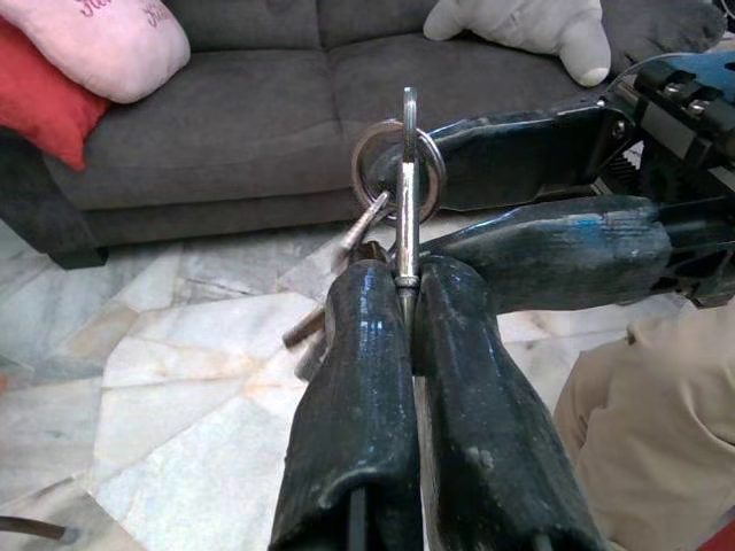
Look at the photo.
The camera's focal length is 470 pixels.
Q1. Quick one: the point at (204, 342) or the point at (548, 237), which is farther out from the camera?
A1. point at (204, 342)

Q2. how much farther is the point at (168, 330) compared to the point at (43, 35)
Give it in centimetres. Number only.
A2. 20.7

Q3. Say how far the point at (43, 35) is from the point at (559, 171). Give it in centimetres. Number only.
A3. 119.8

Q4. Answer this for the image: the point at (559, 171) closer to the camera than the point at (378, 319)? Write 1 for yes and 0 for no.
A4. 0

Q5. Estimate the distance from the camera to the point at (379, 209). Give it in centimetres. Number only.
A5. 11.0

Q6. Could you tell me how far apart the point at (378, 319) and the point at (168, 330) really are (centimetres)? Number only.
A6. 122.5

